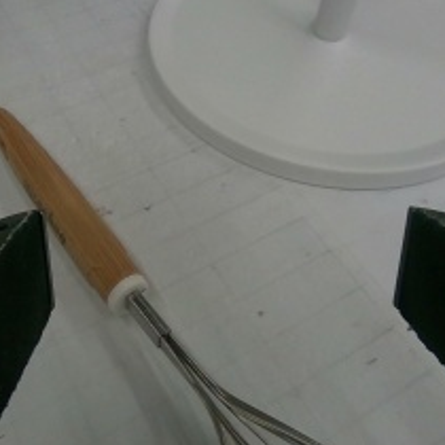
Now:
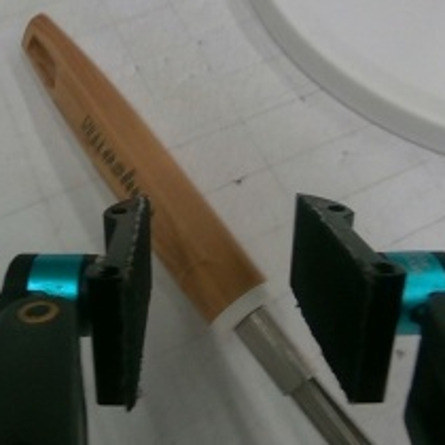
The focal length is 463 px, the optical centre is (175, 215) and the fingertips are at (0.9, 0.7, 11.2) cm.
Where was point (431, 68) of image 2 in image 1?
[278, 124]
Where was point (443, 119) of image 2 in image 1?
[286, 156]
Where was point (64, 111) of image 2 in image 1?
[15, 171]
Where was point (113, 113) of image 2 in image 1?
[37, 171]
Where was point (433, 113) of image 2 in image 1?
[278, 152]
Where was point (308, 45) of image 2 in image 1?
[193, 115]
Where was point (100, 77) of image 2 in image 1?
[35, 147]
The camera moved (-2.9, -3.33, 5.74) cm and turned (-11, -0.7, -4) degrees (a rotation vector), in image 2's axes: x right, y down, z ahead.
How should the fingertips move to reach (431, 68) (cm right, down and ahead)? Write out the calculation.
In image 1: (278, 124)
Lens distortion: small
Corrected for the turn = (278, 124) rotated by (11, 0.7, 4) degrees = (300, 35)
Parallax in x = 300 - 431 = -131 px
Pixels from centre = 300 - 175 = 125 px
Depth = (focal length · move right - pixels from centre · move ahead) / parallax = (463 · (-2.9) - 125 · 5.74) / (-131) = (-1342.7 - 717.5) / (-131) = -2060.2 / (-131) = 15.7 cm
Right of the camera = (x - centre x) · depth / focal length = (431 - 175) · 15.7 / 463 = 8.7 cm
Down from the camera = (y - centre y) · depth / focal length = (68 - 215) · 15.7 / 463 = -5.0 cm
Offset = (right, down, depth) - fingertips = (8.7, -5.0, 15.7) - (0.9, 0.7, 11.2) = (7.8, -5.7, 4.5) cm
Would closing now pinch that exact spot? no
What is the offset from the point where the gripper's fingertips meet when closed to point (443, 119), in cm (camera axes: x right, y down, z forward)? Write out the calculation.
In image 1: (286, 156)
Lens distortion: small
Corrected for the turn = (286, 156) rotated by (11, 0.7, 4) degrees = (304, 71)
Parallax in x = 304 - 443 = -139 px
Pixels from centre = 304 - 175 = 129 px
Depth = (focal length · move right - pixels from centre · move ahead) / parallax = (463 · (-2.9) - 129 · 5.74) / (-139) = (-1342.7 - 740.46) / (-139) = -2083.16 / (-139) = 15.0 cm
Right of the camera = (x - centre x) · depth / focal length = (443 - 175) · 15.0 / 463 = 8.7 cm
Down from the camera = (y - centre y) · depth / focal length = (119 - 215) · 15.0 / 463 = -3.1 cm
Offset = (right, down, depth) - fingertips = (8.7, -3.1, 15.0) - (0.9, 0.7, 11.2) = (7.8, -3.8, 3.8) cm
Would closing now pinch that exact spot? no
